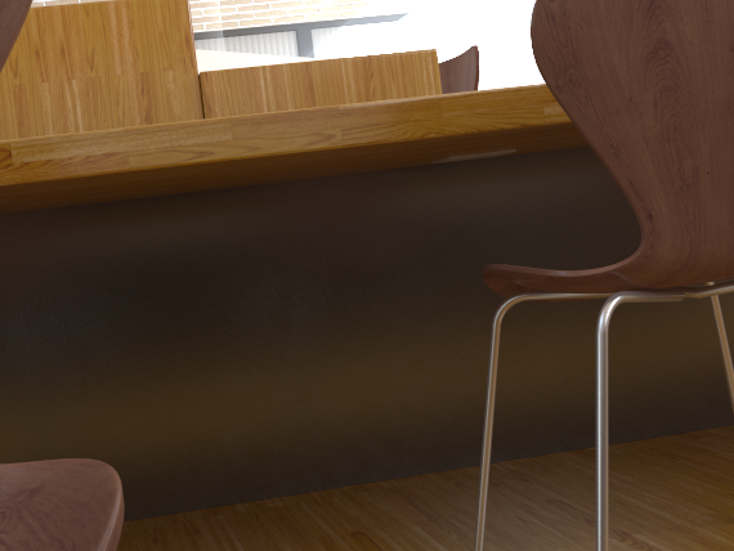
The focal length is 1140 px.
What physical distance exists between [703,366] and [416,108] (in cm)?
114

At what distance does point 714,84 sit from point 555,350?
1.02m

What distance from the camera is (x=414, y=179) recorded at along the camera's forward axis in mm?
2083

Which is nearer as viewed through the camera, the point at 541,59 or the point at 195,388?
the point at 541,59

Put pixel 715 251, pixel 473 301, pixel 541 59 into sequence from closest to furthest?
pixel 541 59
pixel 715 251
pixel 473 301

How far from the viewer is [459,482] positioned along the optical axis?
6.60 feet

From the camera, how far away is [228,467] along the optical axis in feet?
6.58

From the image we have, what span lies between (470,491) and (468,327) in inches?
12.5

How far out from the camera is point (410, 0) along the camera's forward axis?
7.01 meters

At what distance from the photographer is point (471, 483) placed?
6.55 ft

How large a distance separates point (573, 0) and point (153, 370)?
109 centimetres

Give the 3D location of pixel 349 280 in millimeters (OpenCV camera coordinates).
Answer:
(-32, 8, 2055)

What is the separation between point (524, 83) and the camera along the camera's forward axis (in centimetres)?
695

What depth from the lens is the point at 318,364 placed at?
204 centimetres

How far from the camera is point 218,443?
6.56 ft

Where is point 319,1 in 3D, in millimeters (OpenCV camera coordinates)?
(-285, -1649, 6869)

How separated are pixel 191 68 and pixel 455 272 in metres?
0.65

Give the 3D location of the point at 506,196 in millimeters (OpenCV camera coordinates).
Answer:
(254, -145, 2128)

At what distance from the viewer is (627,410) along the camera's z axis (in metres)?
2.20

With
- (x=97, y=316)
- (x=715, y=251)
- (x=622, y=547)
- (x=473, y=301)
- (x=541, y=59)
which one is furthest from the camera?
(x=473, y=301)

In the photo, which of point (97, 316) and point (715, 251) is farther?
point (97, 316)

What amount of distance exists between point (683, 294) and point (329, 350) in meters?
0.85

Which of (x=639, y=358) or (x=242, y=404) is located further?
(x=639, y=358)
